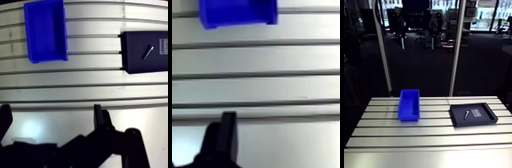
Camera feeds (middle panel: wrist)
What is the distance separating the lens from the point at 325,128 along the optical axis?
55.0 centimetres

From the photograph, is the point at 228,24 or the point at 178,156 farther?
the point at 178,156

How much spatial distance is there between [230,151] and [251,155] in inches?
17.38

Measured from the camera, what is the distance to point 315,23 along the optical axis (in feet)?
1.654

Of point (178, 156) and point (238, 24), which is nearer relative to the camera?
point (238, 24)

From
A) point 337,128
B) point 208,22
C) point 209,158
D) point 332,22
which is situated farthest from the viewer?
point 337,128

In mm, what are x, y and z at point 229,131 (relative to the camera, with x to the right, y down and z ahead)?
(-12, 21, 145)

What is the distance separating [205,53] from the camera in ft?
1.703

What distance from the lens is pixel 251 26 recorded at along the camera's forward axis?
19.95 inches

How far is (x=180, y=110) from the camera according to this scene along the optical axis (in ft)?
1.814

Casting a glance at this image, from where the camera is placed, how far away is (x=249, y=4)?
0.492 m

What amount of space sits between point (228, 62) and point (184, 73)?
0.073 meters

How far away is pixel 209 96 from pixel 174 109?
0.215 ft

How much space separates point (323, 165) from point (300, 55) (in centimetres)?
20.2

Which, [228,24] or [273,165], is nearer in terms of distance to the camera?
[228,24]

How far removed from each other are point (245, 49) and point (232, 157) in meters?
0.390

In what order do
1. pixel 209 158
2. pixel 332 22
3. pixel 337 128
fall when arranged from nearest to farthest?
pixel 209 158 < pixel 332 22 < pixel 337 128

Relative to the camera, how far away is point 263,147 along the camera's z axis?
56.2 cm

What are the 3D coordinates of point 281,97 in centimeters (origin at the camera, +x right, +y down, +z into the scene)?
(4.0, 2.2, 54.3)

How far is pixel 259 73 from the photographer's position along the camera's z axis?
53.5cm

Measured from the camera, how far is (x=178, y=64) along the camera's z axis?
1.723 feet

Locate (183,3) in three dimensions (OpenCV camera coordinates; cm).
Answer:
(-11.0, -12.2, 49.4)

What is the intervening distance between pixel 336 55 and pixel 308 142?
0.153 meters
